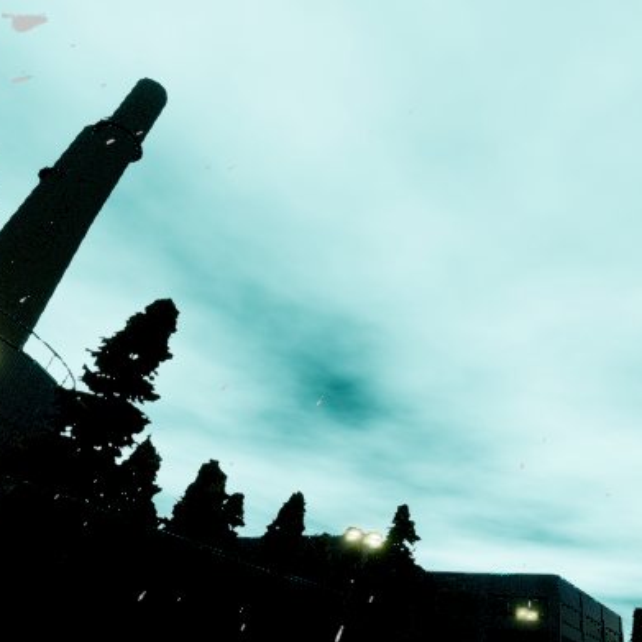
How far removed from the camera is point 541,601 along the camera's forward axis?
52.0 m

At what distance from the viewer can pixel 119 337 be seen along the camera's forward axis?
2712cm

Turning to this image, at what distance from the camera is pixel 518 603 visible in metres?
53.5

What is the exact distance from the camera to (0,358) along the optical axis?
89.4 feet

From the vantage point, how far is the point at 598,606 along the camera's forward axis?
197 feet

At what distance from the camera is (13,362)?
27.8m

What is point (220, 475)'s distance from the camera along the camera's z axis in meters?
47.4

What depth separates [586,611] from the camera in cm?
5664

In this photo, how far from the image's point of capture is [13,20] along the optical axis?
76cm
